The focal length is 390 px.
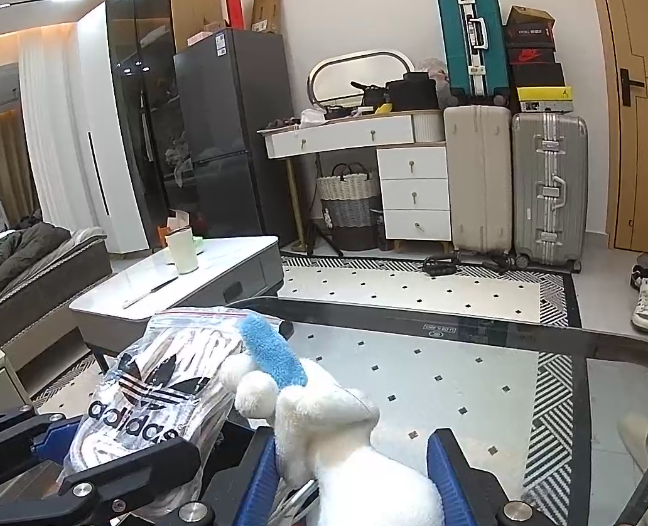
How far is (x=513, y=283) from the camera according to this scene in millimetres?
1500

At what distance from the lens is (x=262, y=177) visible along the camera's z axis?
2211mm

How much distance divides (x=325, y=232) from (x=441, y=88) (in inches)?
43.05

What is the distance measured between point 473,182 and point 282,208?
1153 millimetres

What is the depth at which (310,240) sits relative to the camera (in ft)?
7.822

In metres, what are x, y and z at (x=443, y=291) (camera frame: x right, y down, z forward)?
(0.485, 0.108, 1.518)

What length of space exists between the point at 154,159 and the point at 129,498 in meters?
2.969

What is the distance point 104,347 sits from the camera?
107.6 cm

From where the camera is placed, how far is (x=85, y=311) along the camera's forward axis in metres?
1.052

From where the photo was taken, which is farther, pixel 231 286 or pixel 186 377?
pixel 231 286

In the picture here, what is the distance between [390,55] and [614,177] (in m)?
1.395

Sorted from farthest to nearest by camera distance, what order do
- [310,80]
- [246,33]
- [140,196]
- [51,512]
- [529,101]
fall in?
[140,196]
[310,80]
[246,33]
[529,101]
[51,512]

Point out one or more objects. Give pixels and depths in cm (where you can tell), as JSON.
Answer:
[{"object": "plush", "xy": [361, 487], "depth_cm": 9.0}, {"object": "glass table", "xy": [619, 412]}]

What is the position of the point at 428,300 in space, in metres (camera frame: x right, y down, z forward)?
(0.406, 0.142, 1.459)

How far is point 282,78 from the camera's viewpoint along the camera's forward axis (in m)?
2.315

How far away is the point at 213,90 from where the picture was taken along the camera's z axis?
6.840 feet

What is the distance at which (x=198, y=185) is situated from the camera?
2440 mm

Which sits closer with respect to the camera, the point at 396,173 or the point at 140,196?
the point at 396,173
